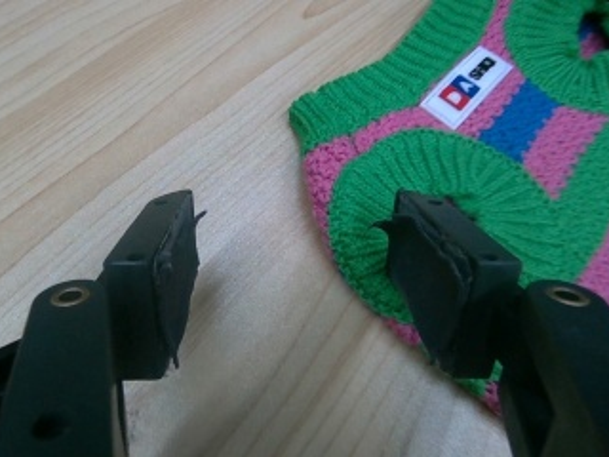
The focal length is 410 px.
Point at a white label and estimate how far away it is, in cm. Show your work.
Location: (471, 80)
Endpoints: (451, 72), (482, 100)
Apparent size = √((482 − 451)² + (100 − 72)²) = 42 px
Physical size ≈ 1.5 cm
Distance from the camera = focal length × physical size ÷ apparent size = 410 × 1.5 ÷ 42 = 14.6 cm
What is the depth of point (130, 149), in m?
0.133
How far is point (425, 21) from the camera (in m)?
0.153
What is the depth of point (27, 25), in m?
0.155
